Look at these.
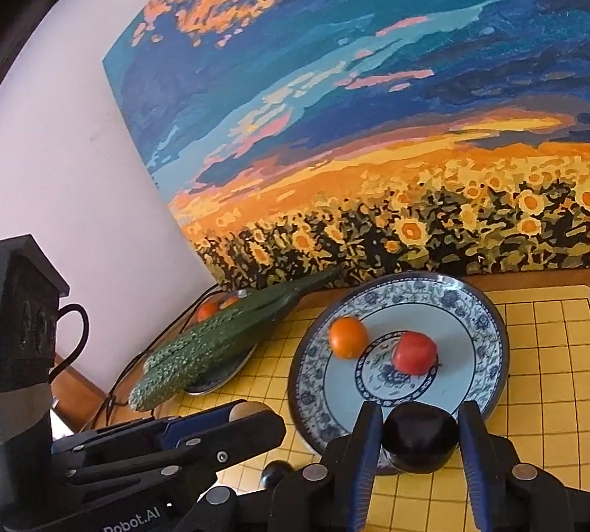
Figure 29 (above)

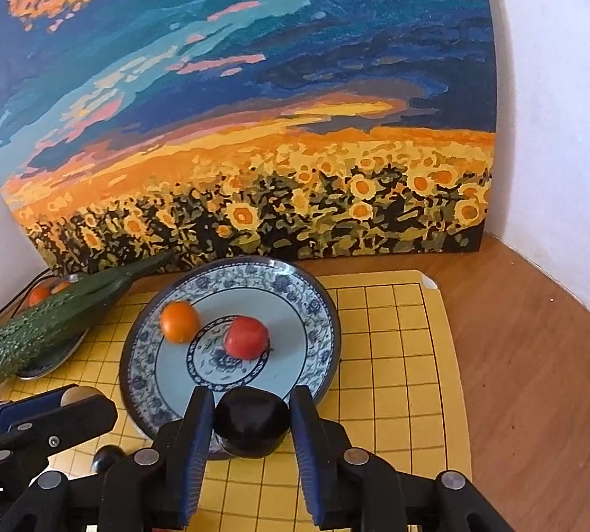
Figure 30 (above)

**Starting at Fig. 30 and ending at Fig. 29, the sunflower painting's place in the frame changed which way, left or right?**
right

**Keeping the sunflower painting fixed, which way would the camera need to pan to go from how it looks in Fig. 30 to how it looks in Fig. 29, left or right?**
left

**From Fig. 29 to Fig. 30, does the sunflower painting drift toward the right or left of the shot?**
left

